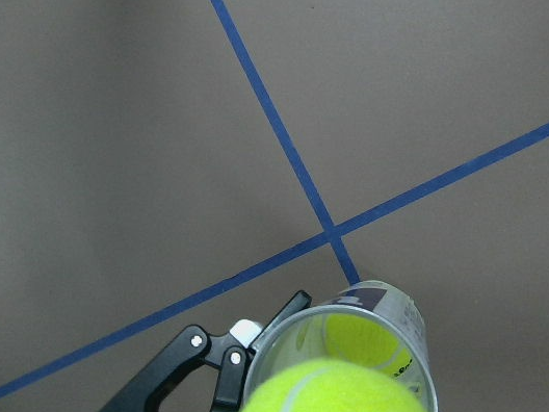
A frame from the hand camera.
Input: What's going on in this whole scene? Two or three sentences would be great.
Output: The view looks down on a plain grey-brown surface crossed by two blue lines. Near the bottom, black gripper parts are beside a clear round container with a yellow-green ball in it. A second, blurry ball of the same colour is in the foreground, partly cut off by the frame.
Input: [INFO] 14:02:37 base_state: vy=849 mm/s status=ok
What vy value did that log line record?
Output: 849 mm/s
Input: Report the depth value at the spot at (x=516, y=60).
Output: 37.7 centimetres.
Input: Is it more than 60 centimetres from the camera to the spot at (x=146, y=226)?
Output: No.
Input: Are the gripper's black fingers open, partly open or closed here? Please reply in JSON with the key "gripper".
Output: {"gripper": "partly open"}
Input: From the camera's point of view, which is nearer: the spot at (x=476, y=333) or the spot at (x=242, y=334)?
Output: The spot at (x=242, y=334).
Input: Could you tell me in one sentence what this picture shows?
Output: A black gripper is at a clear, tube-like container with a yellow-green ball inside, and another such ball is at the bottom edge of the view.
Input: distance from camera to the held ball at pixel (x=340, y=407)?
Output: 13.4 centimetres.
